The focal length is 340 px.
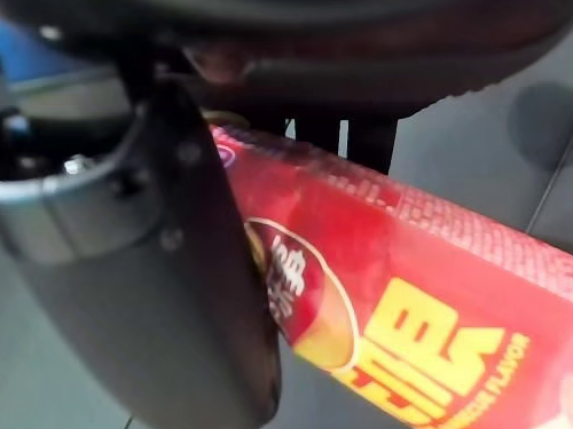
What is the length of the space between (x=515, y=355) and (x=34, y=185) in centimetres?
8.5

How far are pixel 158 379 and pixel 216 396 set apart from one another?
12 millimetres

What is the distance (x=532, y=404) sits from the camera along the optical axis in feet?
0.203

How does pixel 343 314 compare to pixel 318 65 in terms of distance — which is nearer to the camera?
pixel 318 65

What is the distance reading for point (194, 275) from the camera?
6.0cm

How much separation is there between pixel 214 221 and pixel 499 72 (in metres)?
0.053

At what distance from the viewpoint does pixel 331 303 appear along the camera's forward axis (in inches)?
2.91

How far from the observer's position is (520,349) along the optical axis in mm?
64

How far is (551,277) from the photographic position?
68 millimetres

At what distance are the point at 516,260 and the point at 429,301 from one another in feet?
0.069

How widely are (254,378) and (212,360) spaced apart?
12mm

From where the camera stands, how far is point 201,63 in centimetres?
5.1

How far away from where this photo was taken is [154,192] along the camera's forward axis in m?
0.053

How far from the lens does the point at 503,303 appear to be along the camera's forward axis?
66 millimetres

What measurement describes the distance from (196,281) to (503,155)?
1.369 ft

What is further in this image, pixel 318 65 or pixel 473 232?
pixel 473 232

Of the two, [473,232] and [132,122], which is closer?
[132,122]

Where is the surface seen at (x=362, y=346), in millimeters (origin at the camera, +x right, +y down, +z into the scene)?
(16, 28, 72)

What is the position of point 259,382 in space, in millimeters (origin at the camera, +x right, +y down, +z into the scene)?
(-6, 37, 75)

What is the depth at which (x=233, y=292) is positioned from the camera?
0.218 feet

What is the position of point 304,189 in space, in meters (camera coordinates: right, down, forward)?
(0.004, -0.006, 0.082)
